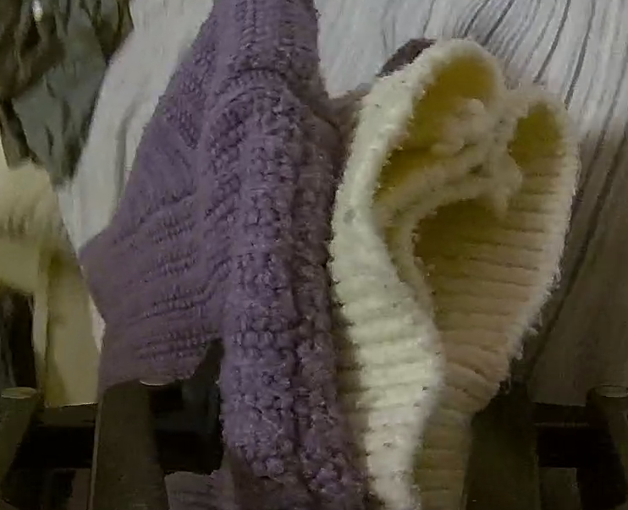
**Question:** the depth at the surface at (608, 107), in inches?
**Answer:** 5.9 inches.

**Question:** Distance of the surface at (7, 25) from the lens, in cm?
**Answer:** 66.2 centimeters.

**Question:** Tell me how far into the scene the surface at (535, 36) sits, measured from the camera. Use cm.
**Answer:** 17.2 centimeters.

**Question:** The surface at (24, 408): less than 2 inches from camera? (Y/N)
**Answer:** N.

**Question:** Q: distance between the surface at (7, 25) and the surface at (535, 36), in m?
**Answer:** 0.690 meters.

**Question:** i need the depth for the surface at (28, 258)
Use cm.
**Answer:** 109.3 centimeters.

